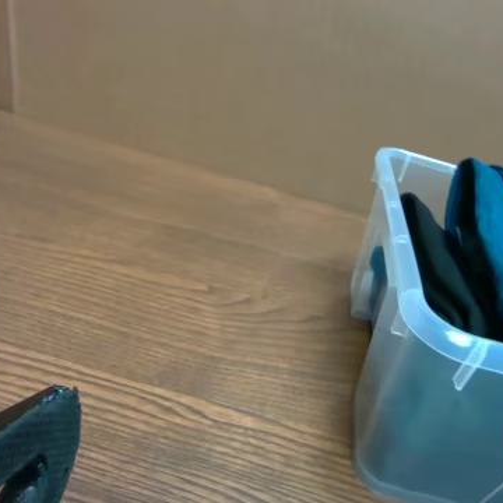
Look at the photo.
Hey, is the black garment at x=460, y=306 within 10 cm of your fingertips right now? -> no
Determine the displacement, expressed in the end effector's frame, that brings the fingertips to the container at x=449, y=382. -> right 6.9 cm; down 7.0 cm; forward 8.7 cm
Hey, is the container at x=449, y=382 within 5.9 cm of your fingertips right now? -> no
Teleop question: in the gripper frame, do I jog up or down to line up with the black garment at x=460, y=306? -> down
